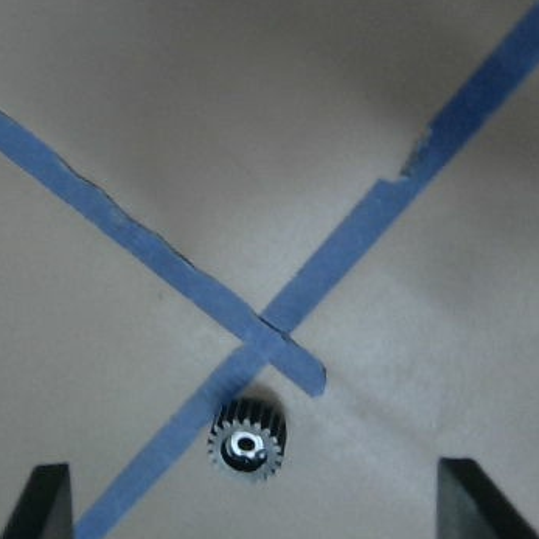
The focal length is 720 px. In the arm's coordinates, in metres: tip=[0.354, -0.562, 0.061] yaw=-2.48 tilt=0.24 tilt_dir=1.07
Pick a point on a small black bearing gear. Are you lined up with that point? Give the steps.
Small black bearing gear: at (247, 438)
Spot straight below the gripper: (284, 375)
Error right in the picture ≈ -0.012 m
Error up in the picture ≈ -0.021 m
Picture right, in the arm's axes = (cos(yaw), sin(yaw)) = (cos(-2.48), sin(-2.48)) = (-0.789, -0.614)
Picture up, in the arm's axes = (-sin(yaw), cos(yaw)) = (0.614, -0.789)
Move = error right × picture right + error up × picture up = -0.012 × (-0.789, -0.614) + (-0.021) × (0.614, -0.789) = (-0.003, 0.024) m
Target = tip + move = (0.354, -0.562) + (-0.003, 0.024) = (0.351, -0.538) m
Distance to move = √((-0.003)² + 0.024²) = 0.024 m
Lined up (within 0.02 m)? 0.024 ≥ 0.02, so no
